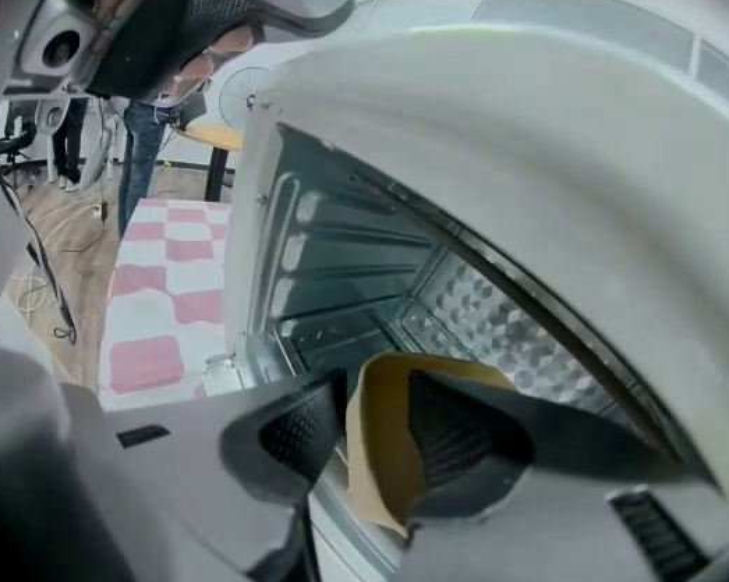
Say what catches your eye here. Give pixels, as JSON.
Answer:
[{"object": "tan food container", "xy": [384, 405]}]

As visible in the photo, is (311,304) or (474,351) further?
(474,351)

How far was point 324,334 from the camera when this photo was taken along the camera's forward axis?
0.787 ft

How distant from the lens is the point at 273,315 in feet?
0.575

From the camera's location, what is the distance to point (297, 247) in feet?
0.468

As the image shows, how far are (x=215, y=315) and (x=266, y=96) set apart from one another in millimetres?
253

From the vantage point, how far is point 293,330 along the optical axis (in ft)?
0.672

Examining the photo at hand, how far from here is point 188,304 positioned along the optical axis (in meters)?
0.235

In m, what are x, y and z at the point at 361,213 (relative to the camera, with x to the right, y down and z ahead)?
(-0.003, -0.059, 0.154)

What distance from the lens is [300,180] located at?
109 millimetres

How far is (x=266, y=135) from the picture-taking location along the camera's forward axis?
86 mm

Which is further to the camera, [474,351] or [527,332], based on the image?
[474,351]

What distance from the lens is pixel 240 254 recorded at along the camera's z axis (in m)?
0.126

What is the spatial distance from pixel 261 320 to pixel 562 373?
12.56 inches

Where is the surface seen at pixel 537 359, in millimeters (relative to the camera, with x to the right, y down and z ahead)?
(202, 87, 199)

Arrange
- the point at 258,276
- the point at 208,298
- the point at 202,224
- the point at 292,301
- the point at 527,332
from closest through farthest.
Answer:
the point at 258,276, the point at 292,301, the point at 527,332, the point at 208,298, the point at 202,224

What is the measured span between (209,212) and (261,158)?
441 millimetres

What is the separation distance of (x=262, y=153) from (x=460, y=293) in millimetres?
263
